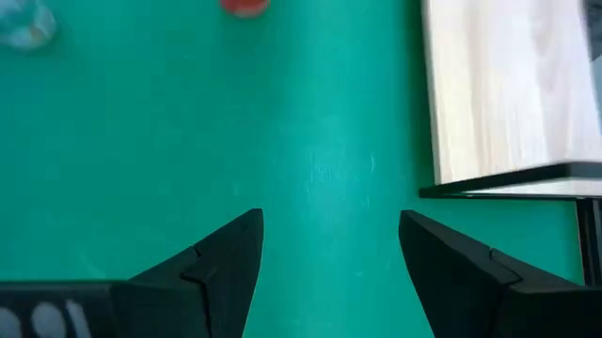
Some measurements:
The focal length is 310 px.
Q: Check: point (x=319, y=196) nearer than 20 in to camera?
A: Yes.
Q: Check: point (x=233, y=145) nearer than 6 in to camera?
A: No.
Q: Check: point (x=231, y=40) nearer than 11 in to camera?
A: No.
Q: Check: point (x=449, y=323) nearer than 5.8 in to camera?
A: Yes.
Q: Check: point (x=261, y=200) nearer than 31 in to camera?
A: Yes.
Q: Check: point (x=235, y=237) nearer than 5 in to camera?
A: Yes.
